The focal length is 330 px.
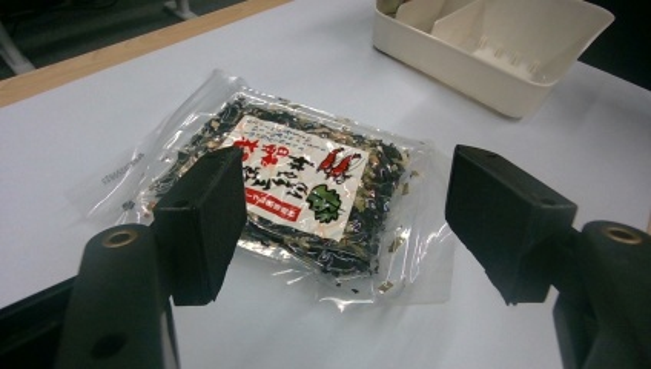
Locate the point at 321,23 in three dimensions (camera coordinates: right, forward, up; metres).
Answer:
(-0.005, 0.471, 0.228)

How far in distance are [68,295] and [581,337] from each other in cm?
9.7

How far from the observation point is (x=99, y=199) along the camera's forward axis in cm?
24.8

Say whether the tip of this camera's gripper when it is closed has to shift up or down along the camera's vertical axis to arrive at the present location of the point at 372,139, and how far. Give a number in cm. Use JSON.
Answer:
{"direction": "up", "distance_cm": 3.8}

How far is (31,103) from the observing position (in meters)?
0.306

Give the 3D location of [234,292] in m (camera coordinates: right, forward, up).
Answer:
(-0.059, 0.216, -0.070)

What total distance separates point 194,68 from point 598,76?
0.539 meters

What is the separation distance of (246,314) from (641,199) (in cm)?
37.6

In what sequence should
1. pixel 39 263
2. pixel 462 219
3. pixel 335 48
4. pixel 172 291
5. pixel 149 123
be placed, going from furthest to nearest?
pixel 335 48 > pixel 149 123 > pixel 39 263 > pixel 462 219 > pixel 172 291

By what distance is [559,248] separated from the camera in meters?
0.073

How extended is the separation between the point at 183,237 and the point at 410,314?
190 mm

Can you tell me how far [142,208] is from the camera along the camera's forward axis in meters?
0.238

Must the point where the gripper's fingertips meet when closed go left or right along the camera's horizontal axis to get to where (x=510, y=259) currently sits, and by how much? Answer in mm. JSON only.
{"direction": "right", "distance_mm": 39}

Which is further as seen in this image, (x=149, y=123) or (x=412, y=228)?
(x=149, y=123)

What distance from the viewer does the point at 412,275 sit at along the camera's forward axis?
227 mm

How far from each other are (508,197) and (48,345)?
0.100 metres

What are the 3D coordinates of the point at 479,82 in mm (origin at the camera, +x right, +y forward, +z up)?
(170, 365, 113)

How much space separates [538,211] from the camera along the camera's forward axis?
0.237ft

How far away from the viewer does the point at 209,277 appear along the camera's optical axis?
0.250ft

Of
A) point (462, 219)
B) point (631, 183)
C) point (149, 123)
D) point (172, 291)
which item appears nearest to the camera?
point (172, 291)

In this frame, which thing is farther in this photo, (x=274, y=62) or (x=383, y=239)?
(x=274, y=62)

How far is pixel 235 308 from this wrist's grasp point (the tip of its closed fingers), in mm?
146

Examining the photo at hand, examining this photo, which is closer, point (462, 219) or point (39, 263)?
point (462, 219)

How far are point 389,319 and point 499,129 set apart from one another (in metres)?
0.253

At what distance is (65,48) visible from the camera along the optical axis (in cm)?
148.3

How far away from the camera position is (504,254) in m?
0.081

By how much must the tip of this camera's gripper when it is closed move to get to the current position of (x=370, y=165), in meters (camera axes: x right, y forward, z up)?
(0.034, 0.179, 0.012)
